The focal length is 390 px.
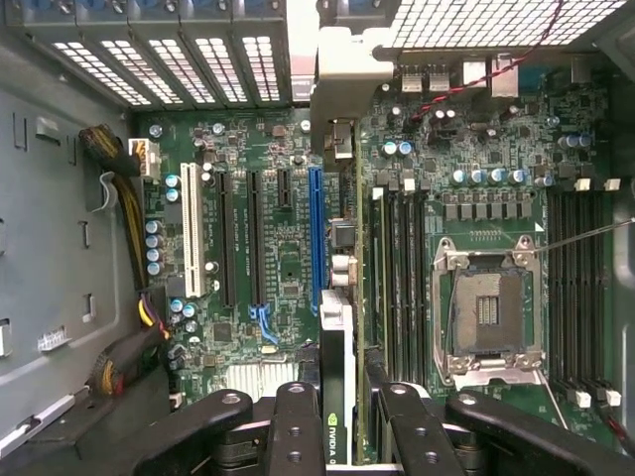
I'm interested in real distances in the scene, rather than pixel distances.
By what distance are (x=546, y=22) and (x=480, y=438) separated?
213 mm

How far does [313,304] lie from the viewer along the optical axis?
26.1 cm

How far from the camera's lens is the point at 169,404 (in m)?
0.24

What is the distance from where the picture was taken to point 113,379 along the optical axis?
0.19 metres

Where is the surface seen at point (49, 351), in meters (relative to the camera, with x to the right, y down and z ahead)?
(-0.118, 0.048, 0.171)

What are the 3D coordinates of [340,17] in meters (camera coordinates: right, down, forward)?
(0.010, -0.090, 0.155)

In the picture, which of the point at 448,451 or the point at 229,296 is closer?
the point at 448,451

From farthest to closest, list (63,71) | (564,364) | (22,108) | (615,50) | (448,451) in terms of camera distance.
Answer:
1. (564,364)
2. (615,50)
3. (63,71)
4. (22,108)
5. (448,451)

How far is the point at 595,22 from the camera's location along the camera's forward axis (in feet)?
0.67

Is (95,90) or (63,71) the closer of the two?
(63,71)

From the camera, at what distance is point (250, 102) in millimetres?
250

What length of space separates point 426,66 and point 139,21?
0.565 ft

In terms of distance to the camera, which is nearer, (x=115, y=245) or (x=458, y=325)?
(x=115, y=245)

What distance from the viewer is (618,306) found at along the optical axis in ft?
0.88

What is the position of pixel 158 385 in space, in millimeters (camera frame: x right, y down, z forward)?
(-94, 85, 230)

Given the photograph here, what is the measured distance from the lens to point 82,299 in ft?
0.66

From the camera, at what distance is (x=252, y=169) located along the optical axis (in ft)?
0.86

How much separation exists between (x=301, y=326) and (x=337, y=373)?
0.444ft

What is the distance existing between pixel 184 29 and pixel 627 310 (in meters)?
0.32

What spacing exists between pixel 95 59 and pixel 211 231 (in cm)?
11.8

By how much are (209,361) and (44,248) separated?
129 millimetres

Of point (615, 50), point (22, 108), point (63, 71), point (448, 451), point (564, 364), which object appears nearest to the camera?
point (448, 451)

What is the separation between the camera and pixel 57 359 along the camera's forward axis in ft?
0.58
